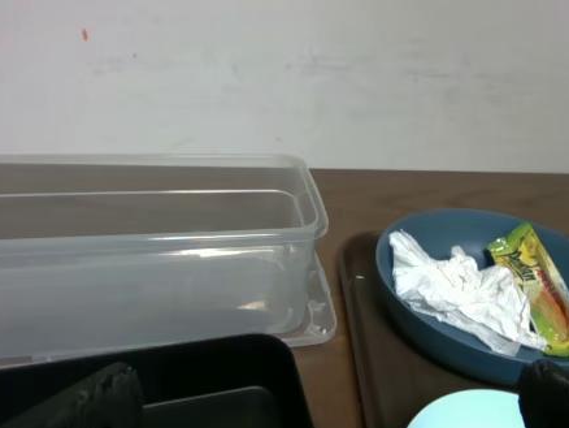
Check whether the dark blue plate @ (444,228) sits less than 600 mm away from the jaw tips. Answer yes or no.

Yes.

